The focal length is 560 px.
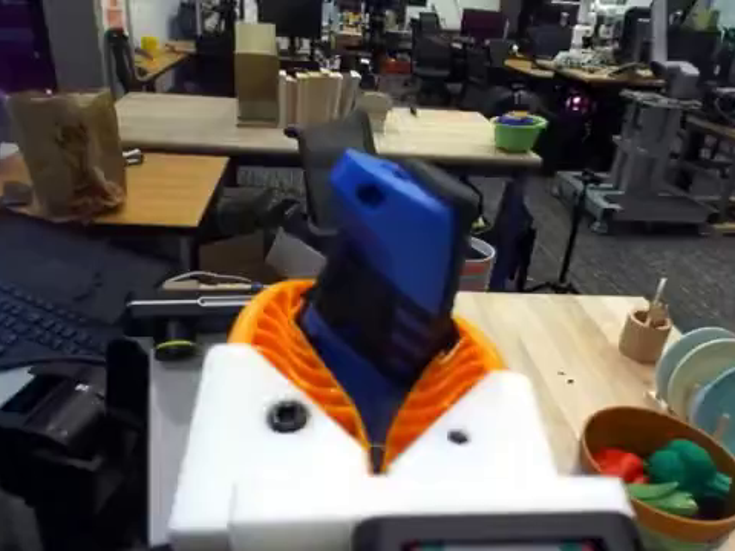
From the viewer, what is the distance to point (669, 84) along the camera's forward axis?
12.379ft

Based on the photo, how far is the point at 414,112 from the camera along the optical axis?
3455 millimetres

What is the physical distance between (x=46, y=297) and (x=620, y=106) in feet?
15.365

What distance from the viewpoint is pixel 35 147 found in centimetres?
126.3

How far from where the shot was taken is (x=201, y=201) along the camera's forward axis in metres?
1.543

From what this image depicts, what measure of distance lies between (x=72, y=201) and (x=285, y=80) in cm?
144.6

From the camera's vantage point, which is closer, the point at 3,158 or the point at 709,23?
the point at 3,158

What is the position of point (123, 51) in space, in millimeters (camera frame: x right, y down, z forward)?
(-1330, -1223, 3030)

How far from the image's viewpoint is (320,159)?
1758 mm

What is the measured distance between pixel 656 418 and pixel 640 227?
3919 millimetres

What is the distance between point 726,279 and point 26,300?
364.1cm

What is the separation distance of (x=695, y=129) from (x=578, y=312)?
3.765 meters

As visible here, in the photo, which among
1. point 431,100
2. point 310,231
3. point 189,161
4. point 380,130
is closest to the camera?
point 310,231

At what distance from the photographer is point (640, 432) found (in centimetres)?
56.1

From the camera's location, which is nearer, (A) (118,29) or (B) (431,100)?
(A) (118,29)

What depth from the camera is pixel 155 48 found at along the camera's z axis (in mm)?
4845

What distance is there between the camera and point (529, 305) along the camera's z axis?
3.076 feet

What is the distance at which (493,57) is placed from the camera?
5.091 m

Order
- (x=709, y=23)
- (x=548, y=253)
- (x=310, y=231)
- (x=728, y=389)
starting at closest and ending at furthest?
(x=728, y=389), (x=310, y=231), (x=548, y=253), (x=709, y=23)

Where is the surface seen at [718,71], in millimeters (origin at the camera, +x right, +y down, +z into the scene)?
(2747, -1601, 4350)

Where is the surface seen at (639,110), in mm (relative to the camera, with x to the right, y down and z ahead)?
(1883, -1143, 3865)

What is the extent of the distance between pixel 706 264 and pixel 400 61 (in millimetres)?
3367

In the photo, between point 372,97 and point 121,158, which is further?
point 372,97
